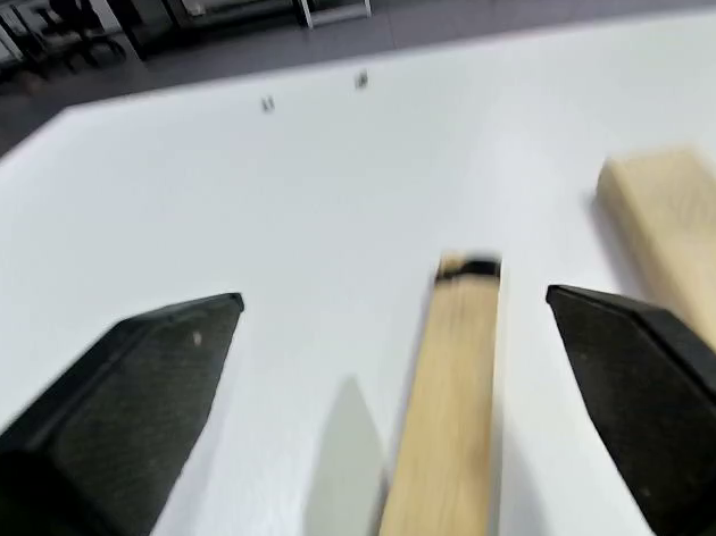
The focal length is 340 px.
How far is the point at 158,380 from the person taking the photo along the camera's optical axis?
0.065 m

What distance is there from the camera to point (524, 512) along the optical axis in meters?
0.092

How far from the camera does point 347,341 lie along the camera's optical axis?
142 mm

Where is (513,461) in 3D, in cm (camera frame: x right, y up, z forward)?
(4.7, -5.9, 10.1)

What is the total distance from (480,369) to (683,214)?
0.110 m

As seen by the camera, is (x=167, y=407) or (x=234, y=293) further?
(x=234, y=293)

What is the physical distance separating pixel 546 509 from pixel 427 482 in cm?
3.5

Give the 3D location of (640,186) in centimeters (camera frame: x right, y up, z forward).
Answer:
(12.8, 3.7, 15.3)

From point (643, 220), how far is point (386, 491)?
146 mm

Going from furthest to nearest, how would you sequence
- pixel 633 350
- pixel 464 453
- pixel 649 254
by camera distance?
pixel 649 254 > pixel 464 453 > pixel 633 350

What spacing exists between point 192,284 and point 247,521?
0.388 feet

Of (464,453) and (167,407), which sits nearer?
(167,407)

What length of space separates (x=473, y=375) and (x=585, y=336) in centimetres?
3.9

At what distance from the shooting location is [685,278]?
11.7 cm

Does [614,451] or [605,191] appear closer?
[614,451]

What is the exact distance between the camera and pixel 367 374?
0.429 ft

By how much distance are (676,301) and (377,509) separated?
125 millimetres

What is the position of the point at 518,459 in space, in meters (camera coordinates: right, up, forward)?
(0.049, -0.058, 0.100)

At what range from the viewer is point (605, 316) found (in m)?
0.071

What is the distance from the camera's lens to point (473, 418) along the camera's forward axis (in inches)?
3.96

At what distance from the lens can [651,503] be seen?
0.191 feet

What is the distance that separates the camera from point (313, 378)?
133mm

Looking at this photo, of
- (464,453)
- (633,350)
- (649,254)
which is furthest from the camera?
(649,254)
